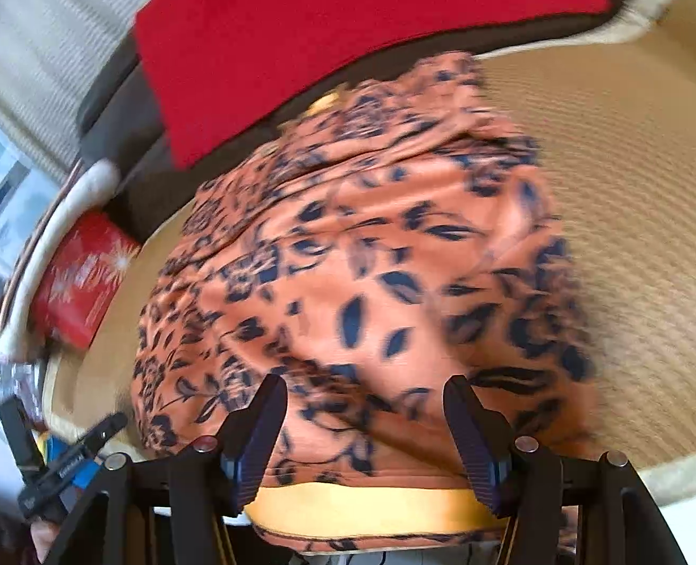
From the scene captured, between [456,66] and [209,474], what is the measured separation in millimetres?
346

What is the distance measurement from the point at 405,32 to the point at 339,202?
366 millimetres

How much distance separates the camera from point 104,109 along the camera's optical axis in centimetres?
64.1

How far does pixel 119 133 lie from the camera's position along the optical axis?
0.658 m

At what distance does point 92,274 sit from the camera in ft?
2.067

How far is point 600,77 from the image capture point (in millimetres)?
201

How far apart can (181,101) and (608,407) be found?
772 millimetres

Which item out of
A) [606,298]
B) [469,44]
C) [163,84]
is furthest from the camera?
[163,84]

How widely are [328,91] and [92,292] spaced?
27.68 inches

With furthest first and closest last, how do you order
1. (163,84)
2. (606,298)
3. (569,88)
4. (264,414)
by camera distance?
(163,84), (569,88), (606,298), (264,414)

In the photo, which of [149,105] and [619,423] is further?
[149,105]

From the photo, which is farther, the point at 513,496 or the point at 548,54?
the point at 548,54

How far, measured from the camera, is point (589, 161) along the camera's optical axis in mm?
172

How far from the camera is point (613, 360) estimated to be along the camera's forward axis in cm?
11.6

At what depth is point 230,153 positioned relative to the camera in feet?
1.885

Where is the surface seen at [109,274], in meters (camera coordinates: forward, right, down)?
(0.674, -0.610, -0.025)

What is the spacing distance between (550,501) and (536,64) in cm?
39.9

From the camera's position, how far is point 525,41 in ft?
1.067

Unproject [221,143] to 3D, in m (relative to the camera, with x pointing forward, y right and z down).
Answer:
(0.566, -0.249, -0.273)

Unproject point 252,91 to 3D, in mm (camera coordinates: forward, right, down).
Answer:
(494, -171, -341)

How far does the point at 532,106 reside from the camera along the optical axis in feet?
0.746

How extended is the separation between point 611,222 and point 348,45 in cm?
45.3

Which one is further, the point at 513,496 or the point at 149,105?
the point at 149,105
